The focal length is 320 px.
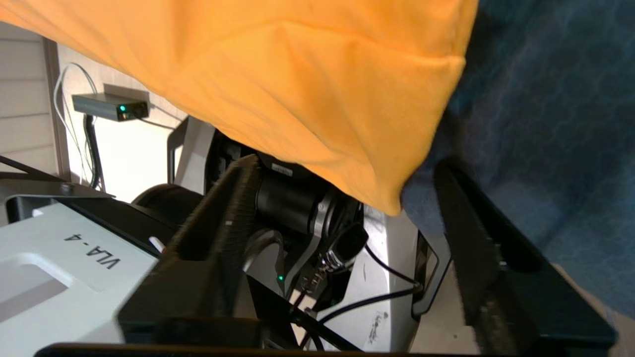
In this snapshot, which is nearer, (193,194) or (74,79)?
(193,194)

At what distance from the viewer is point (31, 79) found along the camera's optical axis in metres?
1.086

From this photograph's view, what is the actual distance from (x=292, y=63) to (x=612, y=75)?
0.087 metres

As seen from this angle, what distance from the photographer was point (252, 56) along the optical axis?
0.116 meters

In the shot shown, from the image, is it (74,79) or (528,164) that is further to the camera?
(74,79)

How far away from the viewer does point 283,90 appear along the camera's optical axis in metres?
0.111

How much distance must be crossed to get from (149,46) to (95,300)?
186 mm

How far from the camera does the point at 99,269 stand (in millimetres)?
252

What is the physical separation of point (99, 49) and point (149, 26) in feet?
0.237

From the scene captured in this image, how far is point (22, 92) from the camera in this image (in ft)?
3.526

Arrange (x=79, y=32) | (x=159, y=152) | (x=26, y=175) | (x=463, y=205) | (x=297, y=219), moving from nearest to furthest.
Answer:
(x=463, y=205), (x=79, y=32), (x=26, y=175), (x=297, y=219), (x=159, y=152)

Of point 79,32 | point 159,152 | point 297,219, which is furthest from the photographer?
point 159,152

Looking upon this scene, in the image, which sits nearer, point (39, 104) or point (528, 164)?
point (528, 164)

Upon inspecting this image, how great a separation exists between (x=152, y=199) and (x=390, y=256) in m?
0.335

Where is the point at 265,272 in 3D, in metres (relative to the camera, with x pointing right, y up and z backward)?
(-0.065, -0.113, -0.384)

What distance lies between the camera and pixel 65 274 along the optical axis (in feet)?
0.791

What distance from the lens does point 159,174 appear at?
3.511 ft

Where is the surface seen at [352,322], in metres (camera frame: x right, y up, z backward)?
(0.059, -0.257, -0.569)

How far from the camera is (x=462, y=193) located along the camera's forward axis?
101 millimetres

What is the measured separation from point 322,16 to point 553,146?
0.083 m

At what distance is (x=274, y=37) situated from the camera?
0.113 meters

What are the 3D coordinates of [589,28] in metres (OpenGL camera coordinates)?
(0.064, 0.036, -0.075)

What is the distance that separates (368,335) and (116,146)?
106.7 centimetres
